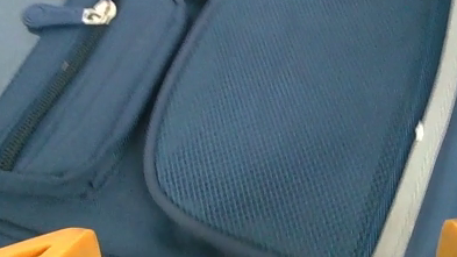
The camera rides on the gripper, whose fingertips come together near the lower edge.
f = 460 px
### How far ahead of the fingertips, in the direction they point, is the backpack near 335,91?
Looks like 0.113 m.

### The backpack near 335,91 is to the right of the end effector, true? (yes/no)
yes

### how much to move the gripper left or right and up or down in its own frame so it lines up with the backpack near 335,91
The gripper should go 0.029 m to the right and 0.022 m down.

